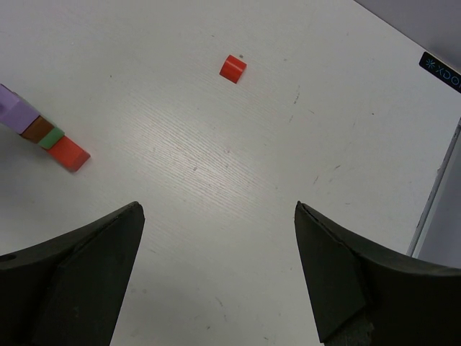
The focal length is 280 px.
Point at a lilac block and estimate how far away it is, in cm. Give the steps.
Location: (18, 114)
Edge pixels: (3, 123), (21, 97)
Span in the image = sqrt((21 - 3)^2 + (123 - 97)^2) = 32 px
Real span ≈ 3.1 cm
Distance from the camera = focal length * real span / span in the image = 280 * 3.1 / 32 = 27.1 cm
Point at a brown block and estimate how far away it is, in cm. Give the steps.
Location: (39, 129)
Edge pixels: (29, 139), (47, 121)
Span in the image = sqrt((47 - 29)^2 + (139 - 121)^2) = 25 px
Real span ≈ 2.8 cm
Distance from the camera = focal length * real span / span in the image = 280 * 2.8 / 25 = 31.4 cm
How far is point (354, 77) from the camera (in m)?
0.478
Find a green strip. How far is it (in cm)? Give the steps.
Location: (55, 135)
Edge pixels: (43, 147), (60, 129)
Span in the image = sqrt((60 - 43)^2 + (147 - 129)^2) = 25 px
Real span ≈ 2.9 cm
Distance from the camera = focal length * real span / span in the image = 280 * 2.9 / 25 = 32.5 cm
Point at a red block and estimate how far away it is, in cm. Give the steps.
Location: (66, 151)
Edge pixels: (57, 142), (80, 165)
Span in the image = sqrt((80 - 57)^2 + (165 - 142)^2) = 33 px
Real span ≈ 4.0 cm
Distance from the camera = focal length * real span / span in the image = 280 * 4.0 / 33 = 33.9 cm
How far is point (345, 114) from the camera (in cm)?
46.5
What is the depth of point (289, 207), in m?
0.427
